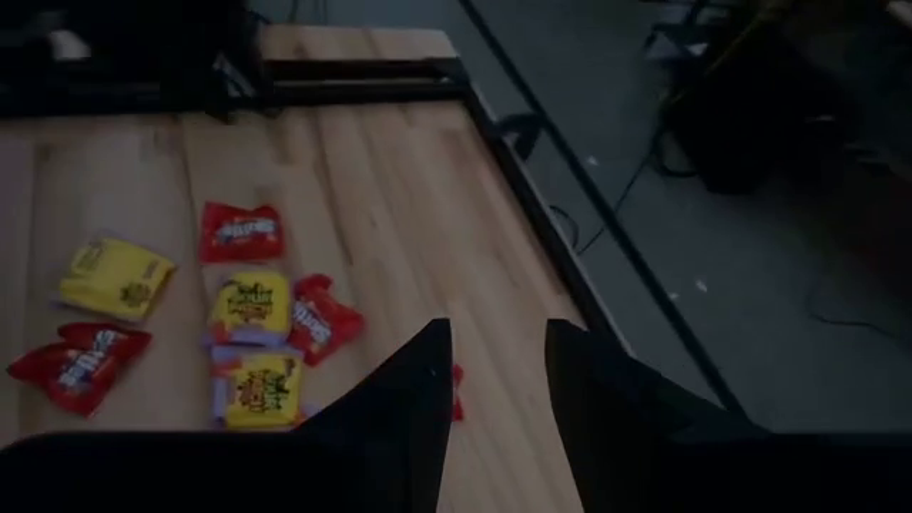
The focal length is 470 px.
If you slide a card upward over the picture from the bottom, which of the yellow candy packet at (118,272) or the red candy packet at (74,368) disappears sooner? Format: JSON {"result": "the red candy packet"}
Sorting by position in the frame with the lowest in the image listed first, which of the yellow candy packet at (118,272) or the red candy packet at (74,368) comes first? Format: JSON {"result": "the red candy packet"}
